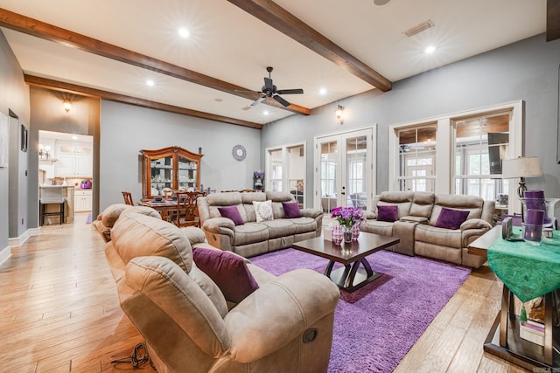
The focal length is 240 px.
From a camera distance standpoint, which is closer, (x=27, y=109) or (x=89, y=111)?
(x=27, y=109)

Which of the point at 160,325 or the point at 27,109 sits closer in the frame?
the point at 160,325

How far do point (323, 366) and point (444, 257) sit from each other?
2.91m

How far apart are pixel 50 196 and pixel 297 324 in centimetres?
763

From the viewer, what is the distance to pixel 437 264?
3.27 metres

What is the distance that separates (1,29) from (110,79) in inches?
59.7

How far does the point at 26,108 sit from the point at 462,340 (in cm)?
744

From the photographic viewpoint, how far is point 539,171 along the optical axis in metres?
2.86

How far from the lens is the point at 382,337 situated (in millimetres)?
1741

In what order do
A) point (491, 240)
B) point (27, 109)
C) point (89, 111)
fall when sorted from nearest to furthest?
point (491, 240)
point (27, 109)
point (89, 111)

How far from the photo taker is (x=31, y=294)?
7.85ft

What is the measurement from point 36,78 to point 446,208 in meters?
7.73

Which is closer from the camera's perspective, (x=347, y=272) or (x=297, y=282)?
(x=297, y=282)

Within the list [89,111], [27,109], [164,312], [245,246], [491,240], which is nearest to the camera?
[164,312]

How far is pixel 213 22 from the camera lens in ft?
10.0

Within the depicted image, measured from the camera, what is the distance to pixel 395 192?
4.53 m

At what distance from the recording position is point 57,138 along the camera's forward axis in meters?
7.96

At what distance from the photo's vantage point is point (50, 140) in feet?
26.1

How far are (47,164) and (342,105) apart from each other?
9.46 meters

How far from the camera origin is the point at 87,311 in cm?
213

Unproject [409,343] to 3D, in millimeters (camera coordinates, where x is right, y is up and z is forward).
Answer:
(894, -1091, 1681)

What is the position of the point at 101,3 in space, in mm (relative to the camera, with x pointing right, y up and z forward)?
(-1995, 2049, 2719)

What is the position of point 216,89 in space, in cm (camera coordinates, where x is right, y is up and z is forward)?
(-130, 198, 496)
